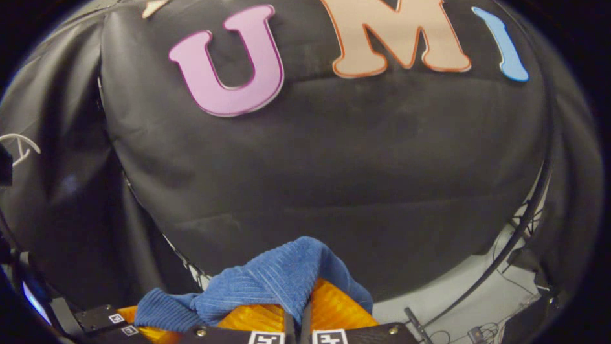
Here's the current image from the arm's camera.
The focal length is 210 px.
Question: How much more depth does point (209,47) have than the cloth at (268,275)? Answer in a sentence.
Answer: Seen from the camera, point (209,47) lies further off than the cloth at (268,275) by about 10.5 inches.

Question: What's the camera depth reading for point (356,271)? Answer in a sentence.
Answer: The camera is separated from point (356,271) by 24.4 inches.

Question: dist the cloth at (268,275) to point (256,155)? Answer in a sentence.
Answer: The vector from the cloth at (268,275) to point (256,155) has a length of 15.7 inches.

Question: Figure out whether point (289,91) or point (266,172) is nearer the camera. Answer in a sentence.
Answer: Checking point (266,172) against point (289,91), the one with less depth is point (289,91).

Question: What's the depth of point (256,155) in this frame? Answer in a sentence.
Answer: The camera sees point (256,155) at a depth of 18.6 inches.

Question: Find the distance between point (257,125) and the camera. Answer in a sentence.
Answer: The z-distance from the camera to point (257,125) is 17.5 inches.

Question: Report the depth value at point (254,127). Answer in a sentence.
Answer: The range from the camera to point (254,127) is 17.6 inches.

